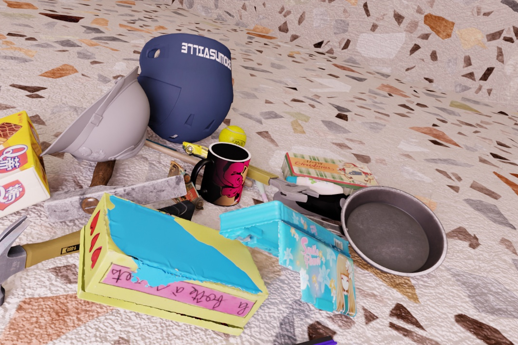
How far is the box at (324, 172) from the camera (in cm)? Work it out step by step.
Opposite edges: (282, 165), (378, 183)
Real size: about 22.2 cm
Size in the image = sqrt((378 - 282)^2 + (183 - 165)^2) = 98 px
Focal length: about 440 px
Distance = focal length * real size / size in the image = 440 * 22.2 / 98 = 99.7 cm
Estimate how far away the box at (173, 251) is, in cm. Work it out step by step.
Opposite edges: (80, 244), (267, 289)
Real size: about 24.1 cm
Size in the image = sqrt((267 - 80)^2 + (289 - 244)^2) = 192 px
Distance = focal length * real size / size in the image = 440 * 24.1 / 192 = 55.2 cm
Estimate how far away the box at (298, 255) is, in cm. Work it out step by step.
Opposite edges: (219, 215), (356, 296)
Real size: about 21.7 cm
Size in the image = sqrt((356 - 219)^2 + (296 - 215)^2) = 159 px
Distance = focal length * real size / size in the image = 440 * 21.7 / 159 = 60.1 cm
